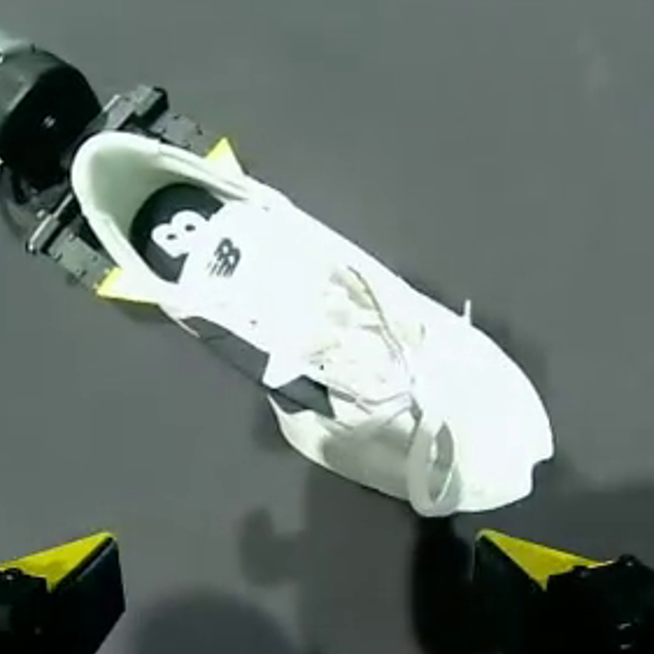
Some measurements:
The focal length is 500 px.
If the image were rotated 180 degrees in its own plane, which side of the shoe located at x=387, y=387 would the black insole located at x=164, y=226 be on, left or right?
right
Suppose wrapping paper unrolled sideways across the frame reached the shoe first and the black insole second. Which edge, left or right, did it start at?
right
